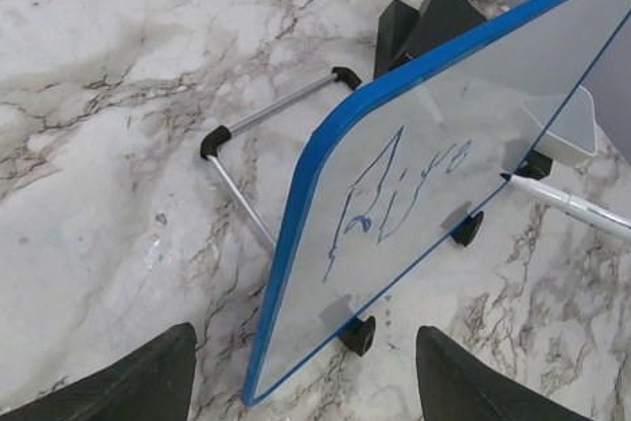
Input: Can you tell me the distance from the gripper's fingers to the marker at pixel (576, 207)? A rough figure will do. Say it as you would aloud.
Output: Seventeen centimetres
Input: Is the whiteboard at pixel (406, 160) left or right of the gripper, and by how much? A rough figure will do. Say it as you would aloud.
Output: Four centimetres right
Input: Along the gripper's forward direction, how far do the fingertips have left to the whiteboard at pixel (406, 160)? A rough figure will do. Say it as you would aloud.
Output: Seven centimetres
